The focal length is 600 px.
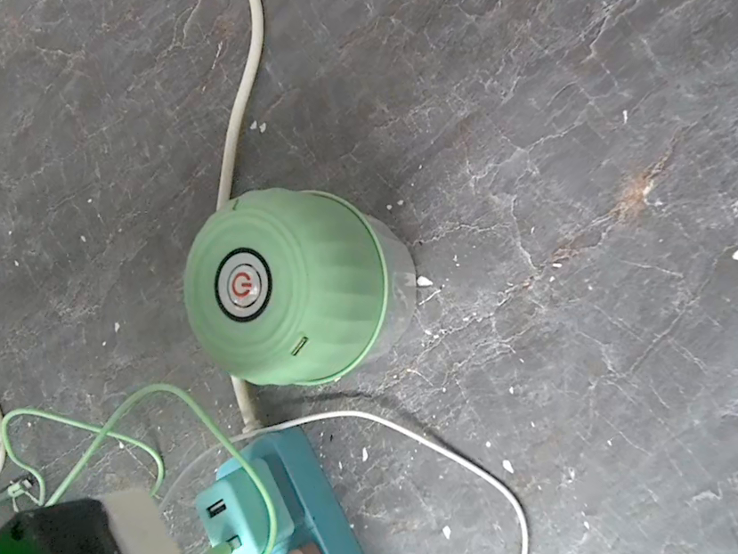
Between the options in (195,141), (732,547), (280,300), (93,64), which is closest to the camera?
(280,300)

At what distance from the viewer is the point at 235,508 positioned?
297 millimetres

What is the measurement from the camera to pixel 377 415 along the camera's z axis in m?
0.350

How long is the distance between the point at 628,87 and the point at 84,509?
28.6 cm

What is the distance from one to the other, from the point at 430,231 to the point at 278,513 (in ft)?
0.530

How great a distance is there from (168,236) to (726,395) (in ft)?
1.146

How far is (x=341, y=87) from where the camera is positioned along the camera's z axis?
1.202ft

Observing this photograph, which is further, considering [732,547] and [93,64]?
[93,64]

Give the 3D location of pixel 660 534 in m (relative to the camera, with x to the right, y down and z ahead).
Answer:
(0.143, 0.118, 0.284)

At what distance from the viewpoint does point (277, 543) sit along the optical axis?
0.301 meters

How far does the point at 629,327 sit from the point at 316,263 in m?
0.162

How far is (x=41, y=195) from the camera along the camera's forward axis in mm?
476

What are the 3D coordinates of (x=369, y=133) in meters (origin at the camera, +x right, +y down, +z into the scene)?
(0.001, -0.080, 0.358)

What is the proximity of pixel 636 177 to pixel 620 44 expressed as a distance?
0.214 ft

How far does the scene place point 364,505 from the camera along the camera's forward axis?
13.85 inches

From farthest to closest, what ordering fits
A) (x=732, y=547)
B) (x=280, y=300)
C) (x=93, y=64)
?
(x=93, y=64)
(x=732, y=547)
(x=280, y=300)

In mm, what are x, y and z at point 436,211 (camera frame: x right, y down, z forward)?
(39, -35, 338)

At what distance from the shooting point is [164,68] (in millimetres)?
427

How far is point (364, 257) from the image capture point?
0.267 meters

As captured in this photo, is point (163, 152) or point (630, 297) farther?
point (163, 152)

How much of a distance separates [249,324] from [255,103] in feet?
0.617

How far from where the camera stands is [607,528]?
0.294 metres

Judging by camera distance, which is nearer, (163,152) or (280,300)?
(280,300)
